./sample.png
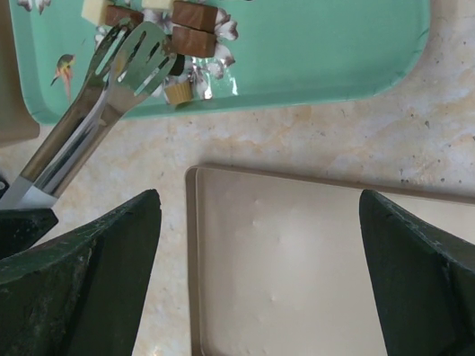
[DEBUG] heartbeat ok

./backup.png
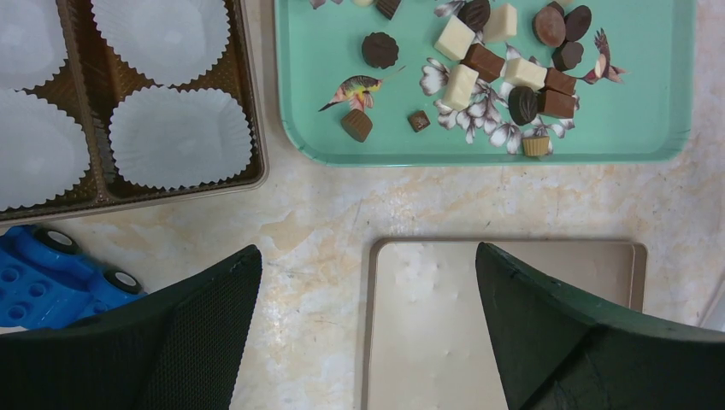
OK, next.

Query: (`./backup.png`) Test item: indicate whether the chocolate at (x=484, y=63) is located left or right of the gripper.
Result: right
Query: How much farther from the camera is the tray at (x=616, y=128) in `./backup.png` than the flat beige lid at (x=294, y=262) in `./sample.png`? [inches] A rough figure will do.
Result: 3
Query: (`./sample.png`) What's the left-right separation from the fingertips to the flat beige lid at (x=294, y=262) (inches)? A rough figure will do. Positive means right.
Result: +1
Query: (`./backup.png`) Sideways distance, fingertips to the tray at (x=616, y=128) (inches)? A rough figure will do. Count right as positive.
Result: +11
